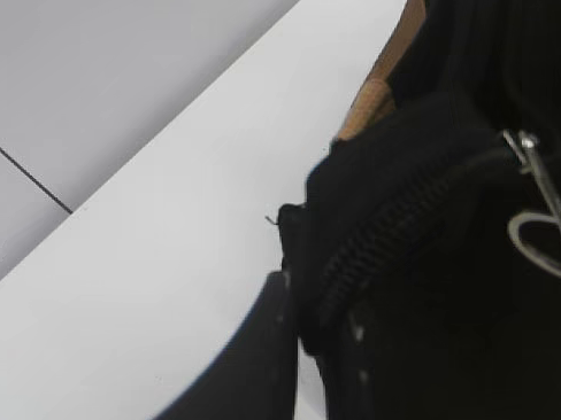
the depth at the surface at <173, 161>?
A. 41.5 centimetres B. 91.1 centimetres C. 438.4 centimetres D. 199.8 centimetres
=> A. 41.5 centimetres
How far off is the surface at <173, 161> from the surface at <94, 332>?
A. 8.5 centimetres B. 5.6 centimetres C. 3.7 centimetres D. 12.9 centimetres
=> D. 12.9 centimetres
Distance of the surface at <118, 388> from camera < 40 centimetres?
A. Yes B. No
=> A. Yes
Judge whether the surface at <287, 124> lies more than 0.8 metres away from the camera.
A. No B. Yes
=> A. No
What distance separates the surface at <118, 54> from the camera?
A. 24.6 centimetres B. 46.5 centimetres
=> B. 46.5 centimetres
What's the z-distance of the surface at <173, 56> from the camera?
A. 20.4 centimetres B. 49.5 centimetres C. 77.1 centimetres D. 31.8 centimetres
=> B. 49.5 centimetres
